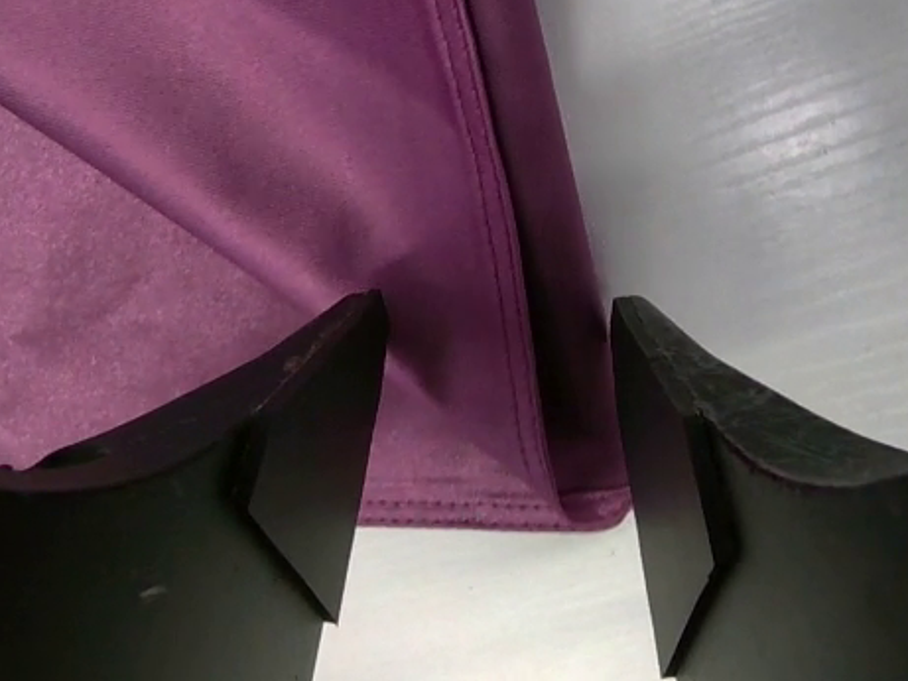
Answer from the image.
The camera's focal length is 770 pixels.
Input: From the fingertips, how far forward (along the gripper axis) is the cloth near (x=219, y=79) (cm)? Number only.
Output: 3.9
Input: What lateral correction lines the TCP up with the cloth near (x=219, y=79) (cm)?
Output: left: 5.6
